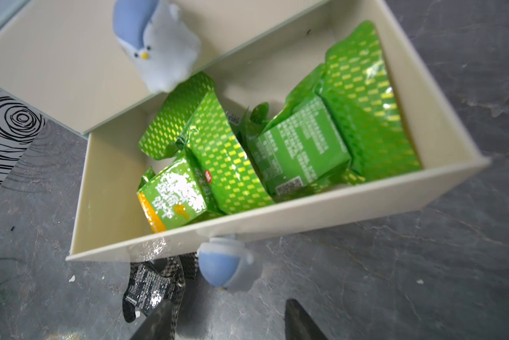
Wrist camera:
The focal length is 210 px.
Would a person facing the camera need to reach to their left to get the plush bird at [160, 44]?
no
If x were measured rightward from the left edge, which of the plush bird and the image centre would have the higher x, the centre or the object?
the centre
